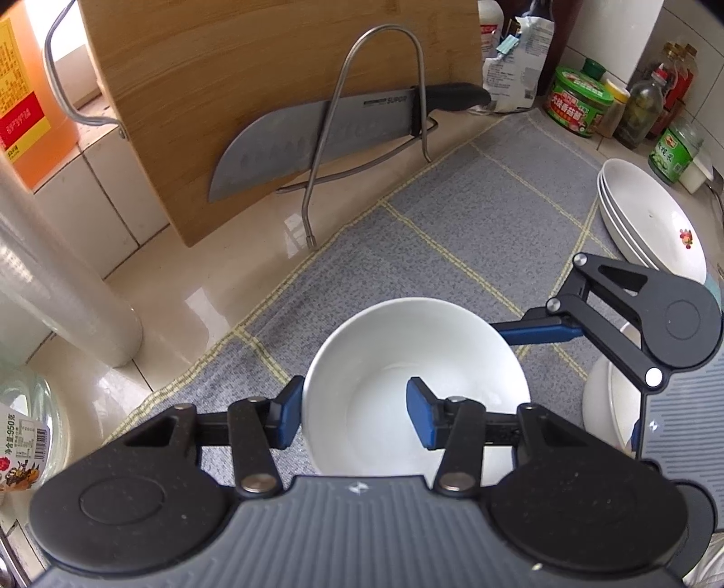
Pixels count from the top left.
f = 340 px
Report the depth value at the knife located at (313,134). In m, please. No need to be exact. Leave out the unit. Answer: 0.19
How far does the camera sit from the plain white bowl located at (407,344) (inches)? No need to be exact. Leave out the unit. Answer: 7
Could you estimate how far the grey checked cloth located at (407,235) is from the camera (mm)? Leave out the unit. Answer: 257
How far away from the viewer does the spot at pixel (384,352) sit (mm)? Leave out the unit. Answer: 172
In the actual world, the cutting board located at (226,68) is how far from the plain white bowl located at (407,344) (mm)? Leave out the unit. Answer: 176
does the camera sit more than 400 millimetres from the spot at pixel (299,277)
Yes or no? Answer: no
